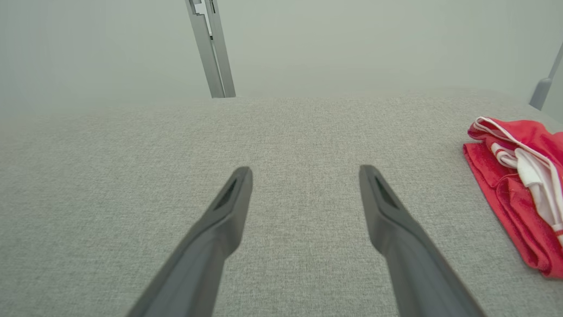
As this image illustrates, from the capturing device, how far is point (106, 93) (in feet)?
2.664

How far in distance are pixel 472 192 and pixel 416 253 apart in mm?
211

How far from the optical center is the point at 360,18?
0.674 meters

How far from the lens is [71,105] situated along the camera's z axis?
838 mm

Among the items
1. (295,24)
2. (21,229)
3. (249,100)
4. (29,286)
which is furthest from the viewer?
(295,24)

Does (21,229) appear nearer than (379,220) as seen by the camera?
No

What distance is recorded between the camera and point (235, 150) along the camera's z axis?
0.310 metres

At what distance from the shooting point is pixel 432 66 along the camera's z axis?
0.739 metres

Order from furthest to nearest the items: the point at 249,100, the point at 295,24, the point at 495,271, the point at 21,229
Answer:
the point at 295,24 > the point at 249,100 > the point at 21,229 > the point at 495,271

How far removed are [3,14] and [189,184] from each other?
0.877 m

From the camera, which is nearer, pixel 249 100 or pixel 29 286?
pixel 29 286

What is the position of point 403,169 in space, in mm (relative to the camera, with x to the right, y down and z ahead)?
(121, 11, 260)

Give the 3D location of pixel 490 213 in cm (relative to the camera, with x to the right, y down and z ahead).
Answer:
(17.3, 4.6, 21.1)

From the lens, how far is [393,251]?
0.248ft

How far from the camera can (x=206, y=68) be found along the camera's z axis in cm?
76.6

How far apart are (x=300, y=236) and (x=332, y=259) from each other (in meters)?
0.030

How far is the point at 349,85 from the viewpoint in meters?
0.777

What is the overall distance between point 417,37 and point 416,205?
0.649 metres

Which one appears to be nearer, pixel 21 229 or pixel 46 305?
pixel 46 305

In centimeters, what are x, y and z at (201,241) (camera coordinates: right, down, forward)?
(-2.2, 2.3, 7.5)

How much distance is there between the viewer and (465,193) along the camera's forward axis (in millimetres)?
228

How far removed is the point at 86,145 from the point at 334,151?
0.319 meters

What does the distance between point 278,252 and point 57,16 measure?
2.895 feet
